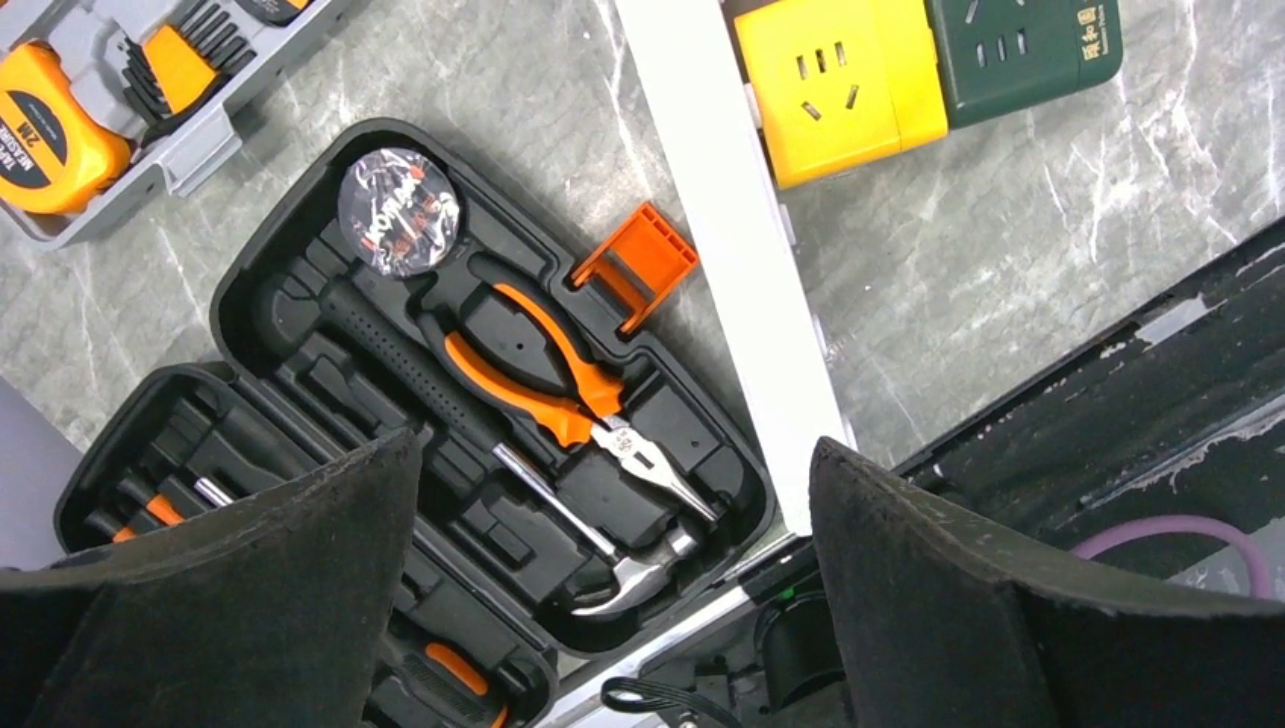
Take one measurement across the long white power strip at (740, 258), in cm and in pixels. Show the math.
Actual size ~ 2.9 cm
Edges: (704, 270), (789, 242)
Apparent size = sqrt((789 - 704)**2 + (270 - 242)**2) = 89 px
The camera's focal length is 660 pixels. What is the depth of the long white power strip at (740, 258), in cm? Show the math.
Depth = focal length * actual size / apparent size = 660 * 2.9 / 89 = 21.5 cm
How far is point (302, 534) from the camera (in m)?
0.096
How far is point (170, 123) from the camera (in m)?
0.280
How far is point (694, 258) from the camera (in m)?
0.292
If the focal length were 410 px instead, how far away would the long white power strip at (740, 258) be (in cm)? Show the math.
Depth = focal length * actual size / apparent size = 410 * 2.9 / 89 = 13.4 cm
